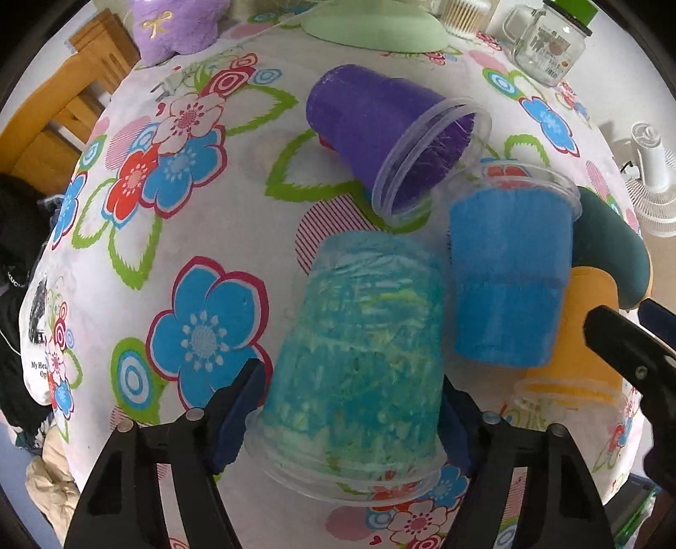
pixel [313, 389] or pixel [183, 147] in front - Pixel [313, 389]
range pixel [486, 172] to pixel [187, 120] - 24cm
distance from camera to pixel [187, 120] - 15cm
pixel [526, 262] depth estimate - 8cm
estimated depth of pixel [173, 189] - 14cm
